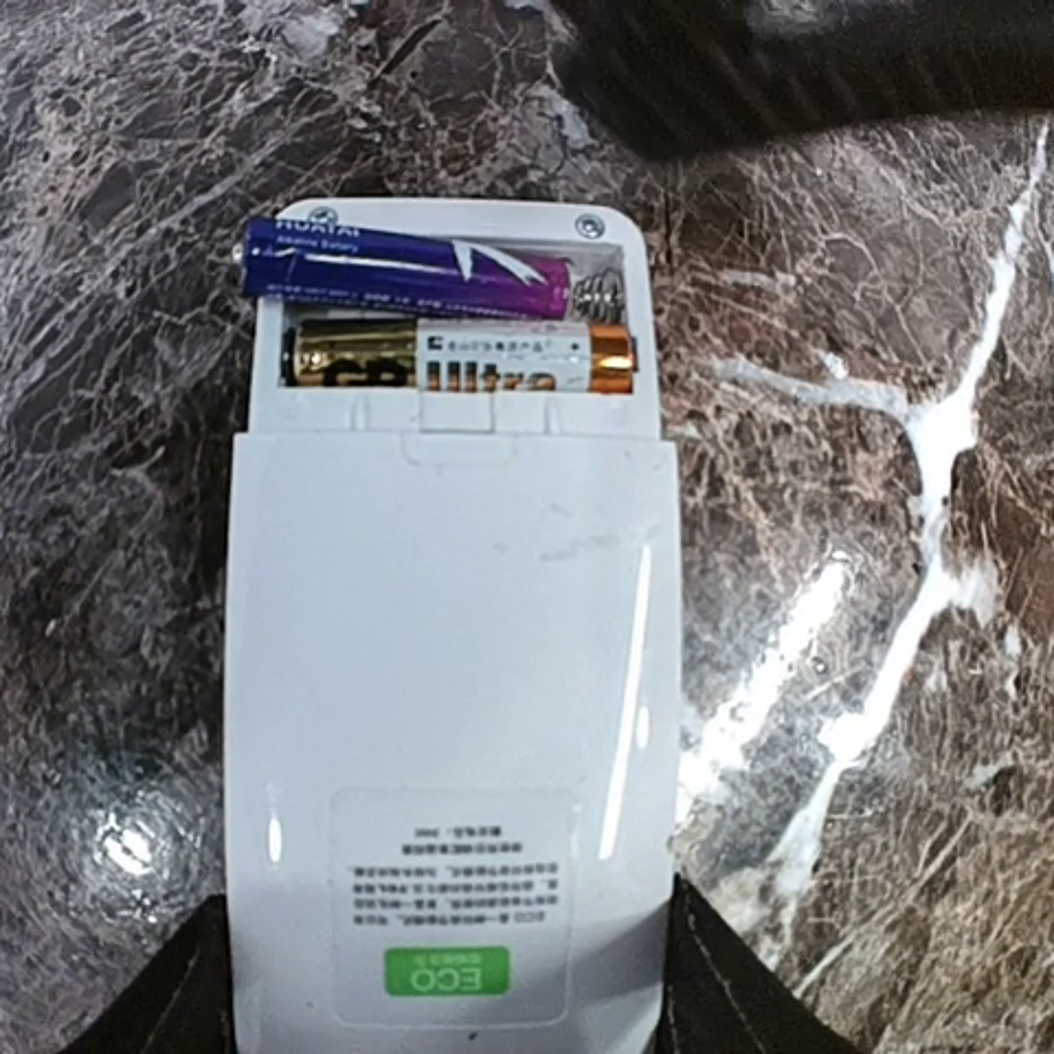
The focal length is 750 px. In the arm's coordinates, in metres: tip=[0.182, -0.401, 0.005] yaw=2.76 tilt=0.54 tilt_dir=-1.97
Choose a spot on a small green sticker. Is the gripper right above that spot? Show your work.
Small green sticker: at (416, 971)
Going straight down, the gripper lands at: (447, 928)
Error right in the image ≈ -0.004 m
Error up in the image ≈ 0.001 m
Image right, in the arm's axes = (cos(yaw), sin(yaw)) = (cos(2.76), sin(2.76)) = (-0.928, 0.372)
Image up, in the arm's axes = (-sin(yaw), cos(yaw)) = (-0.372, -0.928)
Move = error right × image right + error up × image up = -0.004 × (-0.928, 0.372) + 0.001 × (-0.372, -0.928) = (0.003, -0.002) m
Target = tip + move = (0.182, -0.401) + (0.003, -0.002) = (0.185, -0.403) m
Length of the move = √(0.003² + (-0.002)²) = 0.004 m
Lined up (within 0.02 m)? 0.004 < 0.02, so yes
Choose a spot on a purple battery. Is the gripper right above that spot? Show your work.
Purple battery: at (295, 258)
Going straight down, the gripper lands at: (447, 928)
Error right in the image ≈ -0.017 m
Error up in the image ≈ 0.086 m
Image right, in the arm's axes = (cos(yaw), sin(yaw)) = (cos(2.76), sin(2.76)) = (-0.928, 0.372)
Image up, in the arm's axes = (-sin(yaw), cos(yaw)) = (-0.372, -0.928)
Move = error right × image right + error up × image up = -0.017 × (-0.928, 0.372) + 0.086 × (-0.372, -0.928) = (-0.016, -0.086) m
Target = tip + move = (0.182, -0.401) + (-0.016, -0.086) = (0.166, -0.487) m
Length of the move = √((-0.016)² + (-0.086)²) = 0.087 m
Lined up (within 0.02 m)? 0.087 ≥ 0.02, so no
